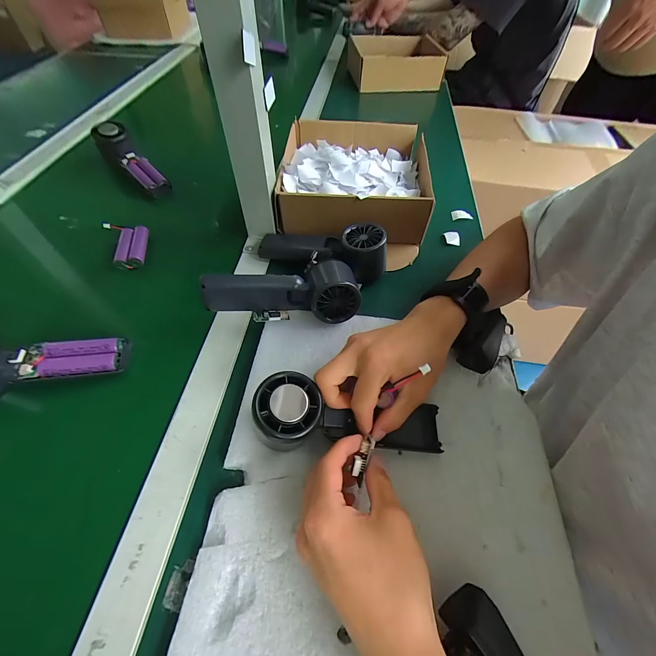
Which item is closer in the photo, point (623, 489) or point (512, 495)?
point (623, 489)

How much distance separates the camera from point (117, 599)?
223mm

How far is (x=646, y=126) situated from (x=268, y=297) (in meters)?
1.248

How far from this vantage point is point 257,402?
241 mm

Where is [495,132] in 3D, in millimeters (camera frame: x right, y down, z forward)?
(438, -511, 813)

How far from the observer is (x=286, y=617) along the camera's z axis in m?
0.214

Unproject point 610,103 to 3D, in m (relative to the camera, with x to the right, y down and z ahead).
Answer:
(0.852, -0.676, 0.936)

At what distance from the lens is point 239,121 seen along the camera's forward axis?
1.043ft

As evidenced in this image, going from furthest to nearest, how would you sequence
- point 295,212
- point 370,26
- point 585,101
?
point 585,101
point 370,26
point 295,212

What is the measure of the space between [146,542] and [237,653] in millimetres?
103

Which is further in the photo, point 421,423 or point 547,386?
point 547,386

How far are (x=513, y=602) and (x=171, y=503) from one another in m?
0.269

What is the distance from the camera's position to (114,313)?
26.60 inches

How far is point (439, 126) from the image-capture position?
38.19 inches

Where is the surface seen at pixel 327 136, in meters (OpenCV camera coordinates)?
(0.000, -0.325, 0.528)

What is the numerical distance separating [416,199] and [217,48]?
0.249m

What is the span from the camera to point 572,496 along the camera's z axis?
0.248 m

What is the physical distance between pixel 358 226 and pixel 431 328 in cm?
17.4

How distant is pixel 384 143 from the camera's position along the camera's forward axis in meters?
0.564

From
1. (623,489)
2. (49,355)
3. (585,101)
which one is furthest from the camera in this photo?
(585,101)

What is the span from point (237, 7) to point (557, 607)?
0.509 meters

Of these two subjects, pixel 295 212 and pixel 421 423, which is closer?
pixel 421 423

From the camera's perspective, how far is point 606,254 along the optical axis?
25.8cm
